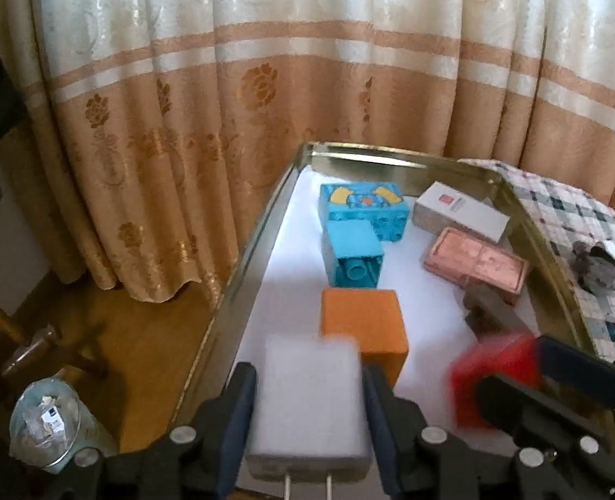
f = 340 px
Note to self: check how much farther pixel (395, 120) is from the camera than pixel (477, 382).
43.0 centimetres
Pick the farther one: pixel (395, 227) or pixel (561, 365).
Pixel (395, 227)
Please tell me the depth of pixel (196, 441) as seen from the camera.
6.8 centimetres
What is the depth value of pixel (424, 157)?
29.5 centimetres
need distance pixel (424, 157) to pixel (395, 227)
9.5 centimetres
